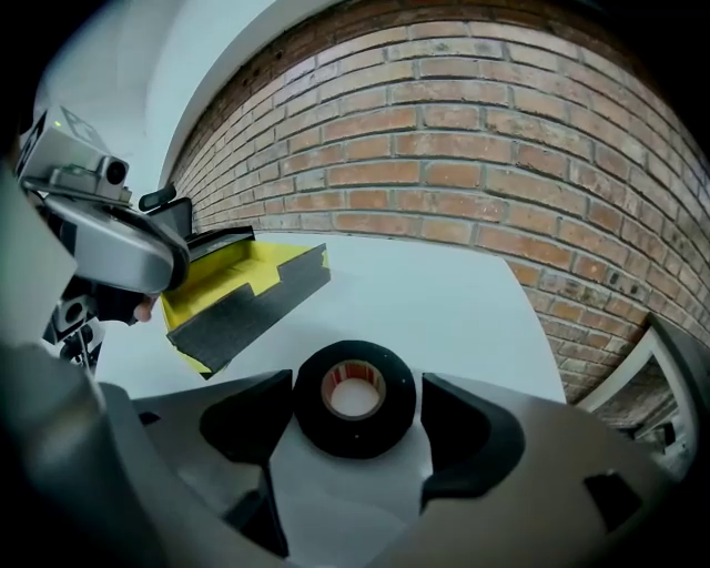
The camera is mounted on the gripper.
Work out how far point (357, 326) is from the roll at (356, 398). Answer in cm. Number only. 7.4
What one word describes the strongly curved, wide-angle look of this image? Fisheye
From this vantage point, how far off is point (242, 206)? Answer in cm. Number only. 60.6
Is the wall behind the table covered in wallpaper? No, the wall is brick.
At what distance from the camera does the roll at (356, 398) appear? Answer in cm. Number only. 9.8
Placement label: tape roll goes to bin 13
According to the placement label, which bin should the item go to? Bin 13
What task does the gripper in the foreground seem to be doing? Gripping a roll of tape
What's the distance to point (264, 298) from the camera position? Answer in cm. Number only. 15.1
